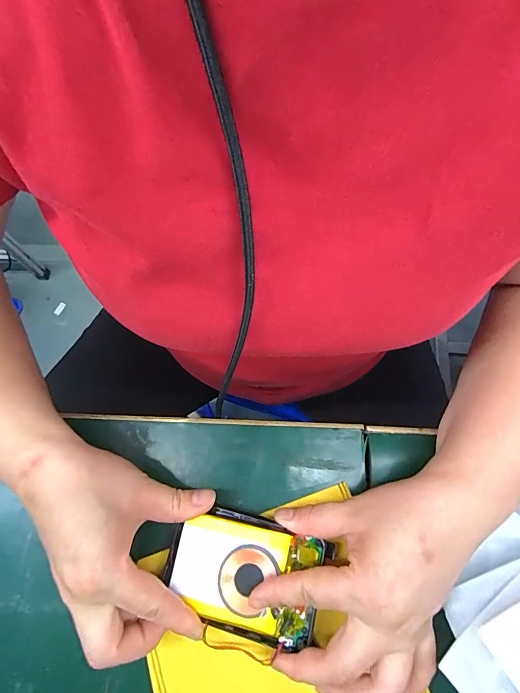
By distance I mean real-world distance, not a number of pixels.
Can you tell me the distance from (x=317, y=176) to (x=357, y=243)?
4.1cm

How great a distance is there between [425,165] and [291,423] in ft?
0.68

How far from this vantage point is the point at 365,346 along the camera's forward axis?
0.25 meters

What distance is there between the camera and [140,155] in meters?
0.15

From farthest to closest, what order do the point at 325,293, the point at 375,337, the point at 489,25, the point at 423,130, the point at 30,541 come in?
the point at 30,541
the point at 375,337
the point at 325,293
the point at 423,130
the point at 489,25

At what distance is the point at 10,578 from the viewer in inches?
10.68

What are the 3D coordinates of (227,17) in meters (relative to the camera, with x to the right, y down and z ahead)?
(-0.011, -0.111, 0.125)

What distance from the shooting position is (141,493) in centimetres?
24.1

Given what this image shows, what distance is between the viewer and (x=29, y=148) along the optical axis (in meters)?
0.15

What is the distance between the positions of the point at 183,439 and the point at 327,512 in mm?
123

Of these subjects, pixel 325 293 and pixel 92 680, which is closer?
pixel 325 293

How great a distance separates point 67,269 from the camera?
3.914 ft

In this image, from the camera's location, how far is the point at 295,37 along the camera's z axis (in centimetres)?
12.8

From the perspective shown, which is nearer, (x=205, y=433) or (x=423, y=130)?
(x=423, y=130)

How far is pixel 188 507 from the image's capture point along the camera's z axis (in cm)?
25.5

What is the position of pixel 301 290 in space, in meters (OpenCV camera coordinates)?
(0.024, -0.032, 0.211)

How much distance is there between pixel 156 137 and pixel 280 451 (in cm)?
23.3

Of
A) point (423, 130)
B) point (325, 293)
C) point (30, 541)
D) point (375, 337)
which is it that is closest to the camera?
point (423, 130)

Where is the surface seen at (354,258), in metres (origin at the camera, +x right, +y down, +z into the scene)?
(0.051, -0.047, 0.197)

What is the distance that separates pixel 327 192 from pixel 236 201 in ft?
0.15

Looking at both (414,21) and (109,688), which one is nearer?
(414,21)

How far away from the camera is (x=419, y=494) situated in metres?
0.23

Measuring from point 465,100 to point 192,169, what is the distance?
0.367ft
